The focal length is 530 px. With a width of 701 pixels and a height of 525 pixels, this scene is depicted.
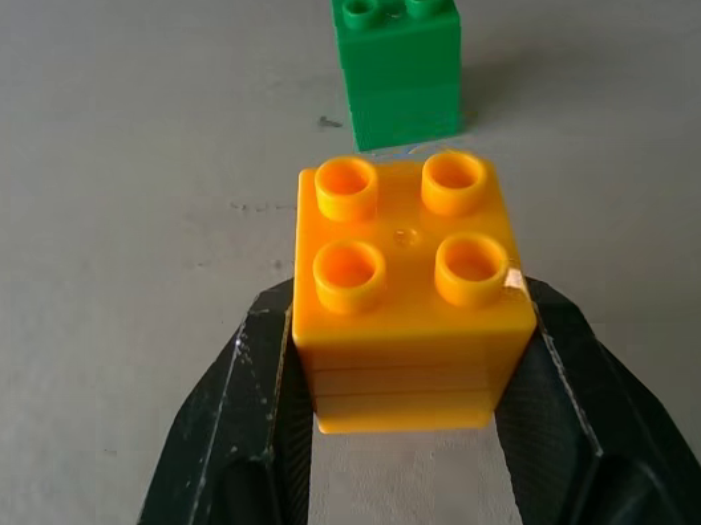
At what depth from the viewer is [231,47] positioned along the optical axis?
19.8 centimetres

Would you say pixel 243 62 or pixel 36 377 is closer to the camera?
pixel 36 377

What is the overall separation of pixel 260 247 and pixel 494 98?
8.6 cm

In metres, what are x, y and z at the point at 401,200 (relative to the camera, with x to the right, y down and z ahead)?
(0.008, -0.010, 0.084)

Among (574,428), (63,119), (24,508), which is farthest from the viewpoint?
(63,119)

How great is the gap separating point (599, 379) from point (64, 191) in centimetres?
16.4

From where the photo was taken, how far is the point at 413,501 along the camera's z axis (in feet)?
0.30

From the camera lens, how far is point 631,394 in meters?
0.06

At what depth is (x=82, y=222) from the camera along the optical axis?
158 mm

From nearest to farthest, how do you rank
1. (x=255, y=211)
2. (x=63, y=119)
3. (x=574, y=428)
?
(x=574, y=428)
(x=255, y=211)
(x=63, y=119)

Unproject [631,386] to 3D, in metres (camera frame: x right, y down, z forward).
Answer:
(0.034, 0.015, 0.064)

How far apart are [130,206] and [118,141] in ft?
0.10

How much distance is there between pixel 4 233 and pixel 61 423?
71 millimetres

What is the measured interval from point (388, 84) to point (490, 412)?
0.312 ft

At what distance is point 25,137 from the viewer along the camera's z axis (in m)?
0.18

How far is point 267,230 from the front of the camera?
5.75 inches

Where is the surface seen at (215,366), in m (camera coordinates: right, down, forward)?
(-0.018, 0.014, 0.070)

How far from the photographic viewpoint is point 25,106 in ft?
0.64

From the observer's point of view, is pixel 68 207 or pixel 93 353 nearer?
pixel 93 353

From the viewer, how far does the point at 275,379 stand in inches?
2.58

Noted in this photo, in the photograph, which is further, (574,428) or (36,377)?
(36,377)

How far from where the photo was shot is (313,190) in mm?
87

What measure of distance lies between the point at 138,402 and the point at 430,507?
0.07m
